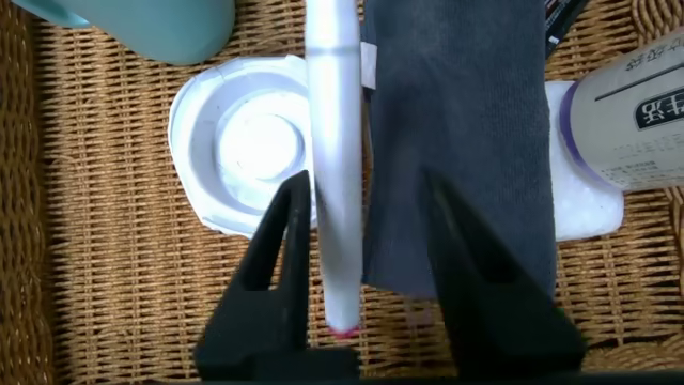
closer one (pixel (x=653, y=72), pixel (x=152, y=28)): Pixel (x=653, y=72)
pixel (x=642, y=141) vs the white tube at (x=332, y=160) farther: Pixel (x=642, y=141)
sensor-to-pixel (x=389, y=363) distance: 20.3 centimetres
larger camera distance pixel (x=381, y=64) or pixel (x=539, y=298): Pixel (x=381, y=64)
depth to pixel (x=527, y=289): 7.4 centimetres
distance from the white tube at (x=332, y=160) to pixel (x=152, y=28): 12.8 centimetres
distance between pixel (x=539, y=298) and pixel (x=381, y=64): 13.9 centimetres
